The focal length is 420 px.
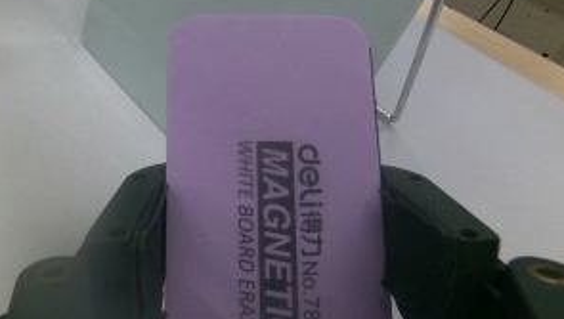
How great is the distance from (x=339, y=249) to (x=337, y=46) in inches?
1.71

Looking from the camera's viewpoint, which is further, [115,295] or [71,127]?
[71,127]

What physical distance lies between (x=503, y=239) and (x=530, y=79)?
242mm

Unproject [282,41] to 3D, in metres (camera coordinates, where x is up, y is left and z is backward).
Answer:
(0.026, 0.000, -0.092)

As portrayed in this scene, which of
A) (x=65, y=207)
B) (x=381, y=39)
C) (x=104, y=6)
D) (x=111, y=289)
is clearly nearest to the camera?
(x=111, y=289)

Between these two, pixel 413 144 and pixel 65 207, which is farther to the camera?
pixel 413 144

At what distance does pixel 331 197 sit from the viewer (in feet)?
0.29

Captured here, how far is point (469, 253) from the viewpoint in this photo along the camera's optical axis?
0.230ft

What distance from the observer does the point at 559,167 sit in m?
0.31

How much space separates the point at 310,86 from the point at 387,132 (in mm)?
221

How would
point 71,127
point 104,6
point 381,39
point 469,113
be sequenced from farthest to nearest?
point 469,113, point 104,6, point 71,127, point 381,39

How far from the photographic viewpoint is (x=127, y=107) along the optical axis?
26.7 centimetres

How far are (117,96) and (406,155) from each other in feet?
0.65

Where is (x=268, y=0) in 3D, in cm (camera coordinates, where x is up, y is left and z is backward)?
(7.5, 0.7, -19.9)

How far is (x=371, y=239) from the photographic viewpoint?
0.09m

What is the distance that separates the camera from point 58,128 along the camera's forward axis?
0.797ft

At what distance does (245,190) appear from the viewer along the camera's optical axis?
86 mm

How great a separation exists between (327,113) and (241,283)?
0.129ft

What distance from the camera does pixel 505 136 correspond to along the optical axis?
0.32 meters

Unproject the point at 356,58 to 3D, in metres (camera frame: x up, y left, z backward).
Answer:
(0.022, -0.016, -0.093)

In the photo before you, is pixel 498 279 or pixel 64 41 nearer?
pixel 498 279

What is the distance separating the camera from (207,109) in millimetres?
88

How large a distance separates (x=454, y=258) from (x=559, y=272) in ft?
0.05
